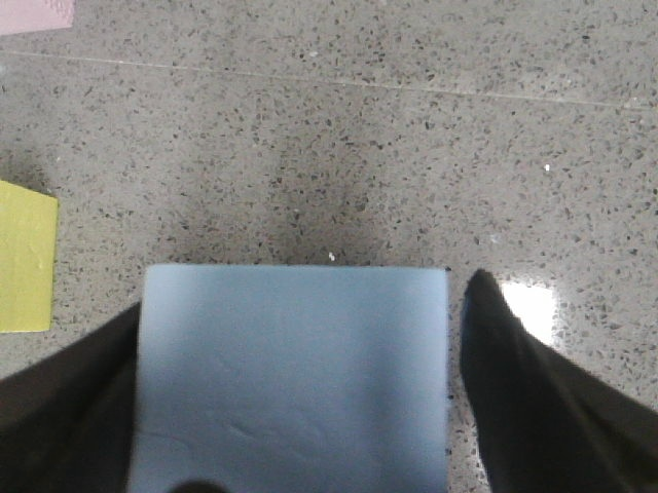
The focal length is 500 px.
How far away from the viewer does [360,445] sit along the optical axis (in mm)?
88

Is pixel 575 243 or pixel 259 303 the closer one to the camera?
pixel 259 303

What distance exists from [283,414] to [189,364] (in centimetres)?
1.9

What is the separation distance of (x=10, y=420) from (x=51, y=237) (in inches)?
7.61

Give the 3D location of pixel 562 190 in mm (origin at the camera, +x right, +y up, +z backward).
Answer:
(95, 14, -207)

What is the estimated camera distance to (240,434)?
0.089m

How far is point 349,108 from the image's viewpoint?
0.749 feet

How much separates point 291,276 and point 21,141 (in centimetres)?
22.1

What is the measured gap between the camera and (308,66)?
0.235 meters

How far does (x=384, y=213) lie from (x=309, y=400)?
0.135m

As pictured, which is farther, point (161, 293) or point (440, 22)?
point (440, 22)

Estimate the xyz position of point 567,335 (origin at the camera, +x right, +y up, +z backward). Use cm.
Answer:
(9.2, -4.3, -19.7)

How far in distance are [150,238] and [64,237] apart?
4.3cm

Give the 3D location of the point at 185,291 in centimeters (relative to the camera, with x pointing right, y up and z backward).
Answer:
(-2.7, -1.3, -9.4)

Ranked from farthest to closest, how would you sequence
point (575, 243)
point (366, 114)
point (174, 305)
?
point (366, 114)
point (575, 243)
point (174, 305)

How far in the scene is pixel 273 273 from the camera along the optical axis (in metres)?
0.094

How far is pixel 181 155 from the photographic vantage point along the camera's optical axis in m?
0.237

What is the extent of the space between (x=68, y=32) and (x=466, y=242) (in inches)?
8.78

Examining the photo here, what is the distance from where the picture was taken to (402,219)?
8.46 inches

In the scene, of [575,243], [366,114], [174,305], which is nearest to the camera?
[174,305]

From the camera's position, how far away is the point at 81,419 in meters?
0.075

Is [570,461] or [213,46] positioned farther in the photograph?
[213,46]

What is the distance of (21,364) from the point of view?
23.0 cm
